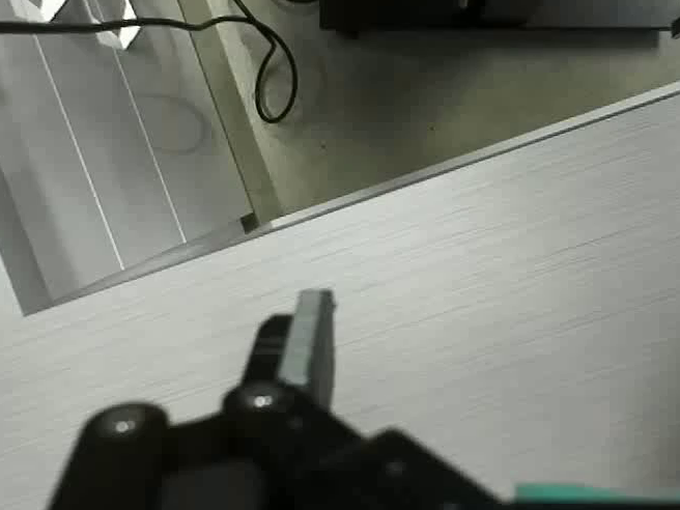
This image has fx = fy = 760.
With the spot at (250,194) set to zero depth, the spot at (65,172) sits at -30 inches.
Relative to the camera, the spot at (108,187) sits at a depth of 31 inches.
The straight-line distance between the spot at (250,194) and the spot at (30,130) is 31 inches.
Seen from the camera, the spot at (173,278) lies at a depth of 20 inches.
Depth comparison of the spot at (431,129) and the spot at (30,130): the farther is the spot at (431,129).
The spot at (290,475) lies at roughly 4 inches from the camera.
